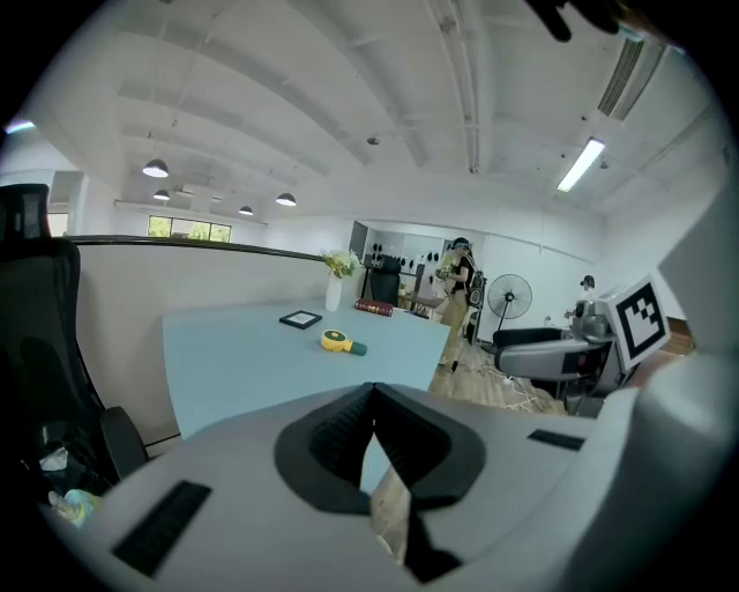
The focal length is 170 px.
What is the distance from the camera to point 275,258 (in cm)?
79.3

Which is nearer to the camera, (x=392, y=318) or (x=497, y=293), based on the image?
(x=392, y=318)

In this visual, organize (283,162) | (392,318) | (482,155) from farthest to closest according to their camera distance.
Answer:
(283,162)
(482,155)
(392,318)

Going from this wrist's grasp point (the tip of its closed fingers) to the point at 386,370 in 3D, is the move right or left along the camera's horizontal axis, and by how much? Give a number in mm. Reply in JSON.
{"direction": "right", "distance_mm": 39}

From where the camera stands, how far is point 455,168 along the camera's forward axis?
116.13 inches

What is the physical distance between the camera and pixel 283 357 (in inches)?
16.22

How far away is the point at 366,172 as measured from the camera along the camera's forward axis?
382.1 centimetres

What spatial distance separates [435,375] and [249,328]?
1.869 m

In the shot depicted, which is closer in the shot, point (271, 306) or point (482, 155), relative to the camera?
point (271, 306)

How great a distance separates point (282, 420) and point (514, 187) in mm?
4323

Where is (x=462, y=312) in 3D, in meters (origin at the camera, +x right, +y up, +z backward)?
(1.099, -0.198, -1.904)

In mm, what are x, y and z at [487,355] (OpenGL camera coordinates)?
(1968, -990, -2482)

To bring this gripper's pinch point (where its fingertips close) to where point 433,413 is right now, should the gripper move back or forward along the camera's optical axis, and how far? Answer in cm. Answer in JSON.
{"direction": "back", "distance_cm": 4.2}

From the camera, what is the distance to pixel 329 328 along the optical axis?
0.662 m

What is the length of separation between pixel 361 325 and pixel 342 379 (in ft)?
1.294

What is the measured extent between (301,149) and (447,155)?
3234mm

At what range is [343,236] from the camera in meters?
4.406

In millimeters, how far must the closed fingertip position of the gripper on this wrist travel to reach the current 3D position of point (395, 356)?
461

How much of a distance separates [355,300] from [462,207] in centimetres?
314.3

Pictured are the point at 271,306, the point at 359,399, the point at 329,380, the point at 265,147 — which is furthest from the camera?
the point at 265,147

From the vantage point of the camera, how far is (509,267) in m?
2.678

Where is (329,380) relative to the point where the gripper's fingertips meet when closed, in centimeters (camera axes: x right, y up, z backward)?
(-9.8, -14.0, -25.8)

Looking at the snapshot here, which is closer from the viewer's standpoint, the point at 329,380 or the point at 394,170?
the point at 329,380

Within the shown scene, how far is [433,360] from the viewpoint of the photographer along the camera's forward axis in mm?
565

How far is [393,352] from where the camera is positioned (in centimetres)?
57.2

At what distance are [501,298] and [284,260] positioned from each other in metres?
3.278

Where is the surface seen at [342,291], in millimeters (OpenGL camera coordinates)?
(-208, 31, -1337)
